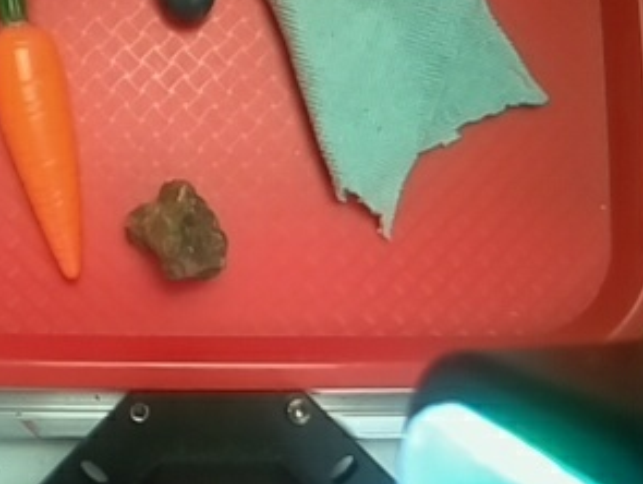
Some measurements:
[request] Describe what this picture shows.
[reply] A red tray holds an orange carrot, a brown rock, a torn teal cloth and a dark rounded object, with black gripper parts at the bottom edge.
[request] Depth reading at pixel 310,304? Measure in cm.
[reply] 29
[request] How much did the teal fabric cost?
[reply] Can't tell from the photo.
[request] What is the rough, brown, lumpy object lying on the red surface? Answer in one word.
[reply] Rock
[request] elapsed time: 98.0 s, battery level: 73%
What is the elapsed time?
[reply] The elapsed time is 98.0 s.
